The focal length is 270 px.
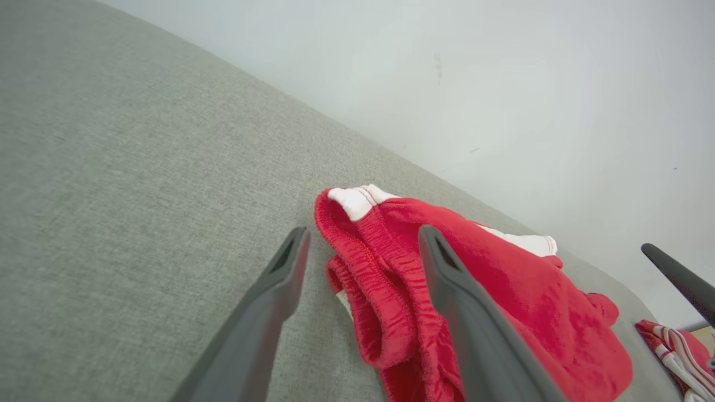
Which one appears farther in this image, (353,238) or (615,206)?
(615,206)

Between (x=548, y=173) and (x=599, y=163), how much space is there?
0.320ft

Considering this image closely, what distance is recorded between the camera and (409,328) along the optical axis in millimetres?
115

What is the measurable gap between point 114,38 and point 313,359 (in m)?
0.28

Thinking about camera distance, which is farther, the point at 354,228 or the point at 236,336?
the point at 354,228

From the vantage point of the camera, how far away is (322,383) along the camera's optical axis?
0.389ft

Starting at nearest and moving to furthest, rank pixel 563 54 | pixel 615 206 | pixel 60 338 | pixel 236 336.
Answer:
pixel 236 336
pixel 60 338
pixel 563 54
pixel 615 206

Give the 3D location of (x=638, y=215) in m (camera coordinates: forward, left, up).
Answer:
(0.611, -0.676, -0.057)

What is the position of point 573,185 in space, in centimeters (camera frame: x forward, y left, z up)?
(56.7, -46.9, 1.3)

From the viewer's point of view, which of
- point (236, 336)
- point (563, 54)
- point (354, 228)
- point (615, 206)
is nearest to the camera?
point (236, 336)

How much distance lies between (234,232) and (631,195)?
31.69 inches

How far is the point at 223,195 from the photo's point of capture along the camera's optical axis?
15.8 cm

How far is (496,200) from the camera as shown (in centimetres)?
60.5

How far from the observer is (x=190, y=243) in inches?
5.17

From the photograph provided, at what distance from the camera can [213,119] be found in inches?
7.83

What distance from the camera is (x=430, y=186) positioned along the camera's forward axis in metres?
0.30

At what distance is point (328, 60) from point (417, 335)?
1.417 ft

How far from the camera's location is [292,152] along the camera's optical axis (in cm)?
21.6

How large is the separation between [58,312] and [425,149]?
1.711 ft

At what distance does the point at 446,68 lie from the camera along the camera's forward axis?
0.44m

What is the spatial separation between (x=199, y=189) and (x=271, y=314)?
0.11m

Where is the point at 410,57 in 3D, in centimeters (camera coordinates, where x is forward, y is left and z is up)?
(42.9, -8.9, 21.3)

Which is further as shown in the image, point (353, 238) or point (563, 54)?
point (563, 54)
